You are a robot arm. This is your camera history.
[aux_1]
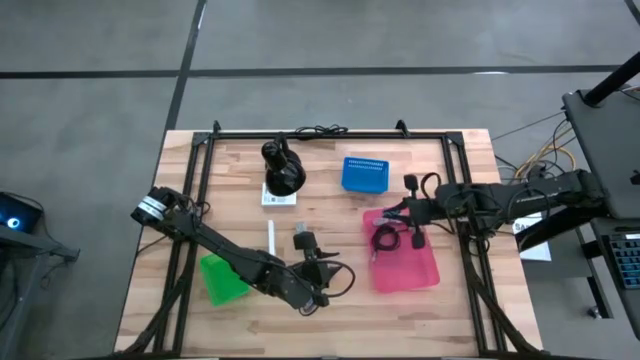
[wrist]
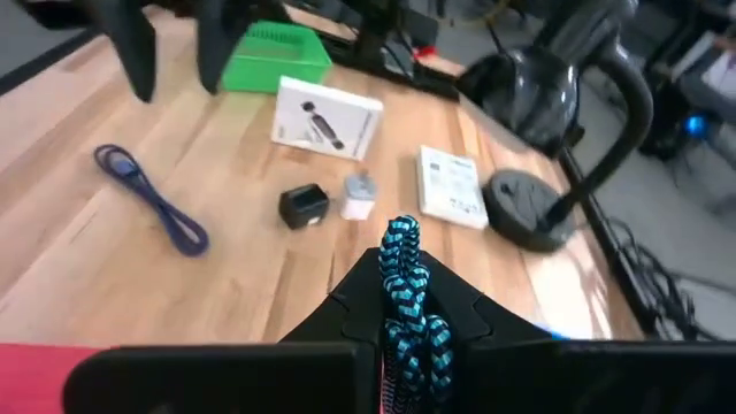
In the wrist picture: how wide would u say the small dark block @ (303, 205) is 5.0 cm.
